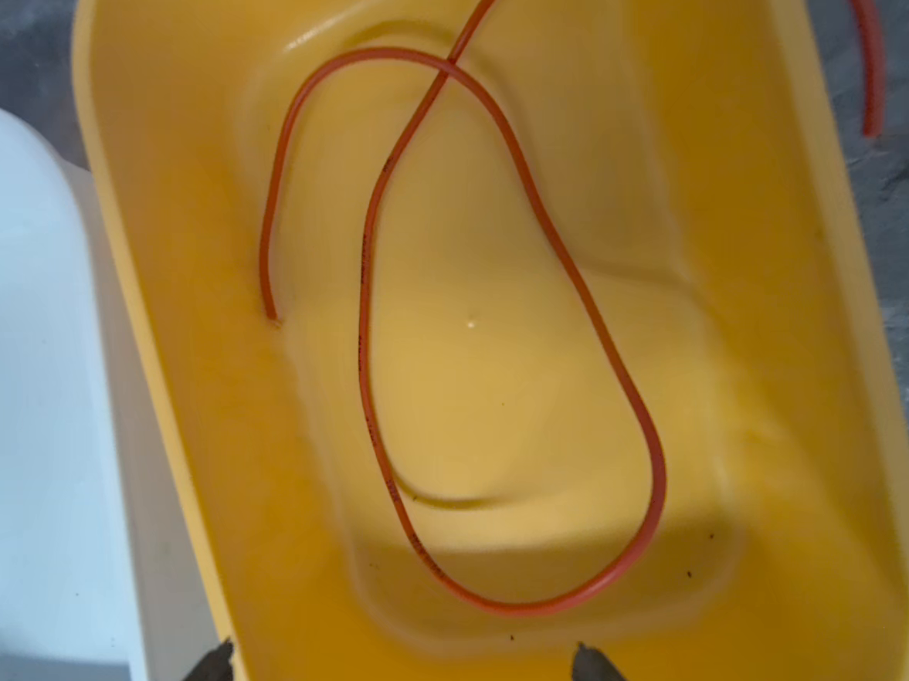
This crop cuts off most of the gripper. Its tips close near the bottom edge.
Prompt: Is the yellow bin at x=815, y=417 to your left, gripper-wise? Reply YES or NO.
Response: NO

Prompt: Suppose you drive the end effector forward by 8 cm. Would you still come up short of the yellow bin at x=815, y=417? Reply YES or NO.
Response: NO

